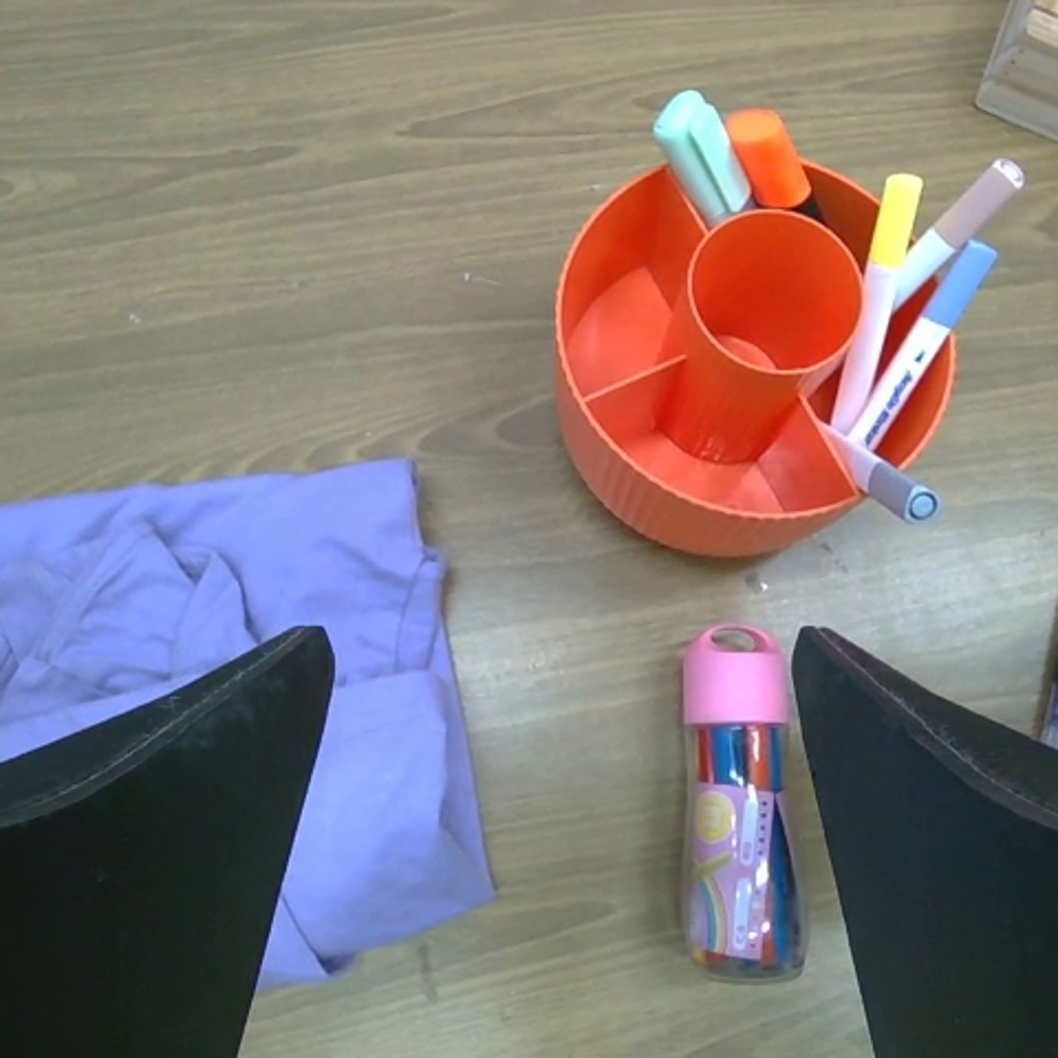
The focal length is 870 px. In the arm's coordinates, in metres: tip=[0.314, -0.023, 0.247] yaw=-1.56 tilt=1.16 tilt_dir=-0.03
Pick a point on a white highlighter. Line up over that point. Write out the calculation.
White highlighter: pixel (902, 188)
Spot straight below the gripper: (541, 734)
Gap right in the image ≈ 0.120 m
Gap up in the image ≈ 0.174 m
Image right, in the arm's axes = (cos(yaw), sin(yaw)) = (cos(-1.56), sin(-1.56)) = (0.011, -1.000)
Image up, in the arm's axes = (-sin(yaw), cos(yaw)) = (1.000, 0.011)
Move = gap right × image right + gap up × image up = 0.120 × (0.011, -1.000) + 0.174 × (1.000, 0.011) = (0.175, -0.118) m
Goal = tip + move = (0.314, -0.023) + (0.175, -0.118) = (0.489, -0.141) m
Length of the move = √(0.175² + (-0.118)²) = 0.211 m
Lined up before moving (within 0.02 m)? 0.211 ≥ 0.02, so no
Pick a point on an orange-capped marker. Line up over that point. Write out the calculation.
Orange-capped marker: pixel (759, 137)
Spot straight below the gripper: (541, 734)
Gap right in the image ≈ 0.073 m
Gap up in the image ≈ 0.199 m
Image right, in the arm's axes = (cos(yaw), sin(yaw)) = (cos(-1.56), sin(-1.56)) = (0.011, -1.000)
Image up, in the arm's axes = (-sin(yaw), cos(yaw)) = (1.000, 0.011)
Move = gap right × image right + gap up × image up = 0.073 × (0.011, -1.000) + 0.199 × (1.000, 0.011) = (0.200, -0.071) m
Goal = tip + move = (0.314, -0.023) + (0.200, -0.071) = (0.514, -0.094) m
Length of the move = √(0.200² + (-0.071)²) = 0.212 m
Lined up before moving (within 0.02 m)? 0.212 ≥ 0.02, so no
